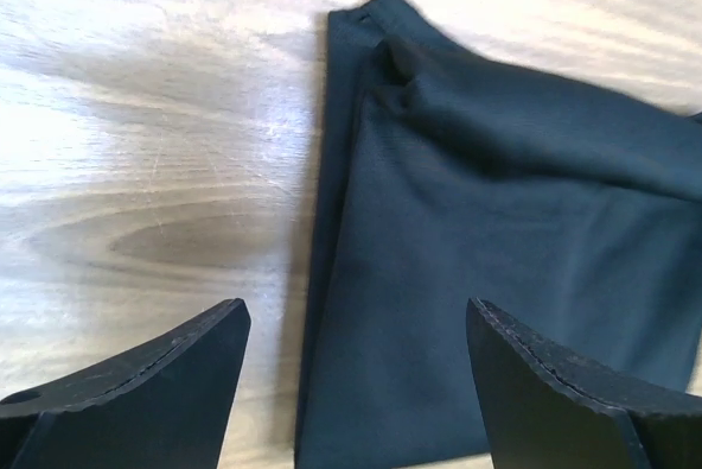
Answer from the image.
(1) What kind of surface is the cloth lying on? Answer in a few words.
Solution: On a wood-grain surface
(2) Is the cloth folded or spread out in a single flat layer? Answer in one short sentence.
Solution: The cloth is folded over in layers.
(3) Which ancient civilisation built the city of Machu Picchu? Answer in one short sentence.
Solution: Machu Picchu was built by the Inca.
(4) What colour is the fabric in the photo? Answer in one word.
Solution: Black
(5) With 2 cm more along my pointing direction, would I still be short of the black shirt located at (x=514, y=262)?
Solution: yes
